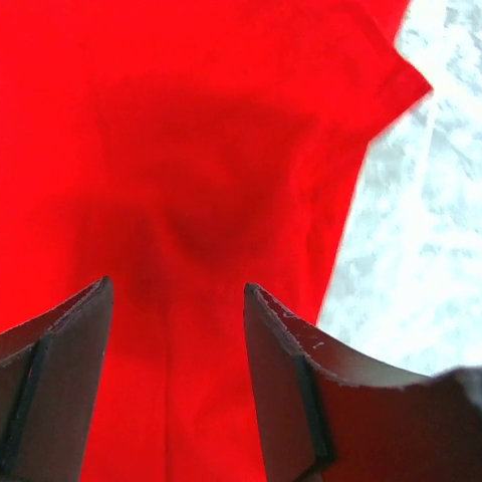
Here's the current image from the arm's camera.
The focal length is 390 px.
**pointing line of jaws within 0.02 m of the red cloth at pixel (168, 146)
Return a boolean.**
true

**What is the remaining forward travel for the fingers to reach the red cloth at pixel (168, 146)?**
approx. 0.081 m

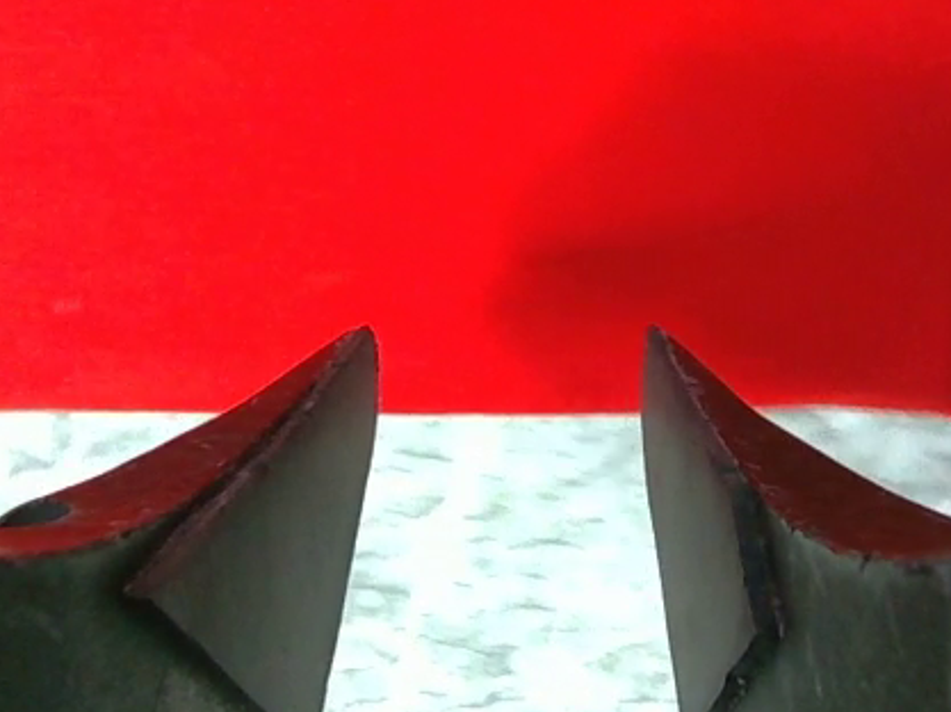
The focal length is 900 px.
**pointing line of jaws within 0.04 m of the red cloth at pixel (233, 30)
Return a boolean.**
false

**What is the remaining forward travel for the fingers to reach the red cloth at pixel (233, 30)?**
approx. 0.056 m

